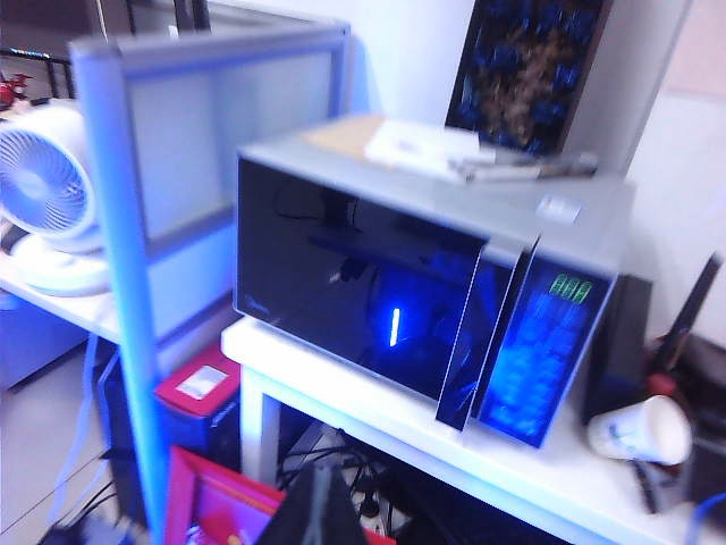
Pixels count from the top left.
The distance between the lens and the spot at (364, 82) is 1150 mm.
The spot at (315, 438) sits 1135 mm from the camera.
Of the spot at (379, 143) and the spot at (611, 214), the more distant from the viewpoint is the spot at (379, 143).
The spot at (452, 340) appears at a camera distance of 616 mm.
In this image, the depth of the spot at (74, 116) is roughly 871 mm.
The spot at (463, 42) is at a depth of 1023 mm.
